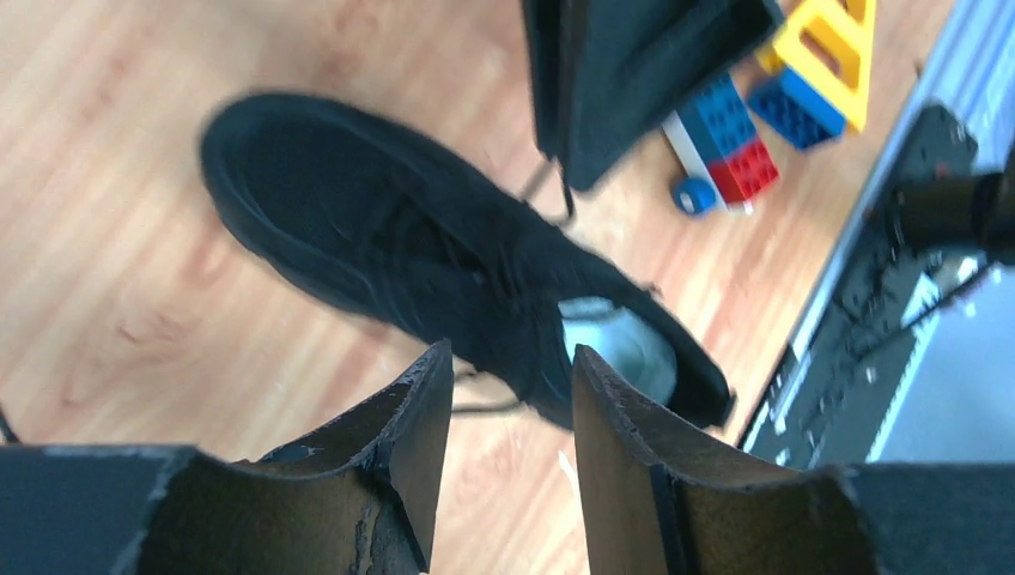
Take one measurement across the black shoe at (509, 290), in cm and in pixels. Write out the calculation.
Actual span ≈ 26.0 cm
Edges: (207, 131), (730, 406)
Span in pixels = √((730 - 207)² + (406 - 131)²) = 591 px
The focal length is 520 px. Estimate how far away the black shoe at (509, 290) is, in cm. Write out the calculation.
Depth = focal length × actual span / span in pixels = 520 × 26.0 / 591 = 22.9 cm
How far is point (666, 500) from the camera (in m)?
0.058
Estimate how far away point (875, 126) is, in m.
0.418
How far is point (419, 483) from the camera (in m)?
0.091
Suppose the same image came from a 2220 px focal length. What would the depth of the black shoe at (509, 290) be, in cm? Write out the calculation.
Depth = focal length × actual span / span in pixels = 2220 × 26.0 / 591 = 97.7 cm
